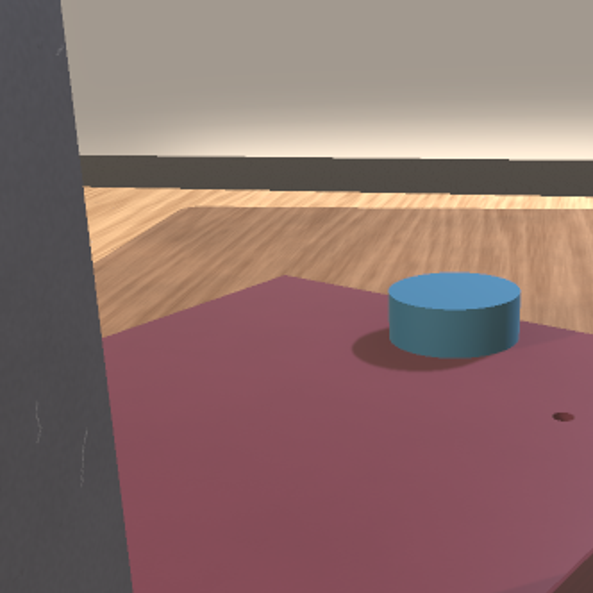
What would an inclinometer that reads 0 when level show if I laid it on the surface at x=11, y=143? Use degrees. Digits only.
90
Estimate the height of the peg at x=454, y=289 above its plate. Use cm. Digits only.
1.5
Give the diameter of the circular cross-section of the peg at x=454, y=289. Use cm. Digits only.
4.0
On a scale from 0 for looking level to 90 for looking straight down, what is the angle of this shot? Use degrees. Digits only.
17
